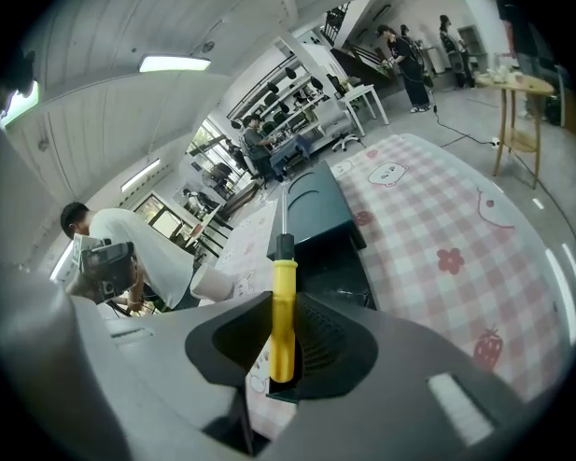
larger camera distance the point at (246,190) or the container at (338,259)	the point at (246,190)
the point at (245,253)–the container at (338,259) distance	0.31 m
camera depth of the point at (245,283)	0.34 m
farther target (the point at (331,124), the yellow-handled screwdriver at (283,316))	the point at (331,124)
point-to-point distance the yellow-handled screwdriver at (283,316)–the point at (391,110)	3.72 m
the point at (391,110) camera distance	1.94 m
